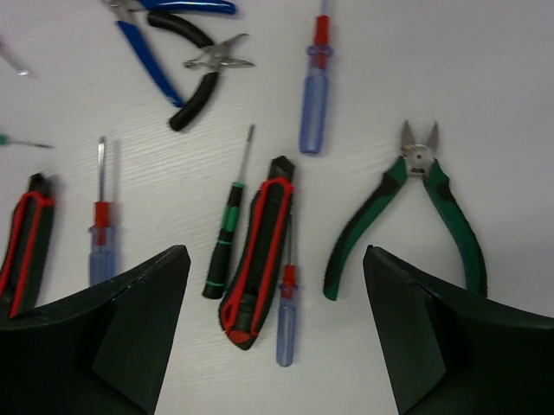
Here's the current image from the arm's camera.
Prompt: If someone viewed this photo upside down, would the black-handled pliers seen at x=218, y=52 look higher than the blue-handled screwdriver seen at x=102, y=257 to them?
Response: no

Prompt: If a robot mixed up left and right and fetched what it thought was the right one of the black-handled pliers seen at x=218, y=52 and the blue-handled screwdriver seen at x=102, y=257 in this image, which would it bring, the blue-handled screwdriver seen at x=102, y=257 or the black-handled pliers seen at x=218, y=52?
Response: the blue-handled screwdriver

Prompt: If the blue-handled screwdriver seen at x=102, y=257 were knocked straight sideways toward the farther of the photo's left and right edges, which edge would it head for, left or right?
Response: right

